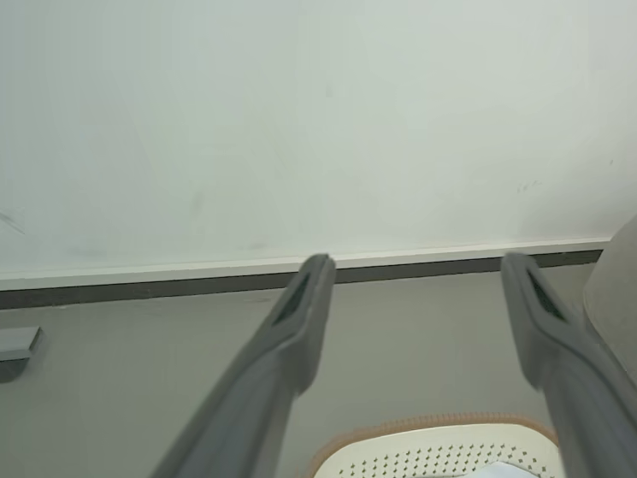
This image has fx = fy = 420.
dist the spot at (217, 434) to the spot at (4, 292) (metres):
0.863
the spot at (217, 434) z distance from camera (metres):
0.068
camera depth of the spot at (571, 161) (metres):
0.694
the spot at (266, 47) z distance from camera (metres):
0.567
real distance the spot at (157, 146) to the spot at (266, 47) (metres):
0.215
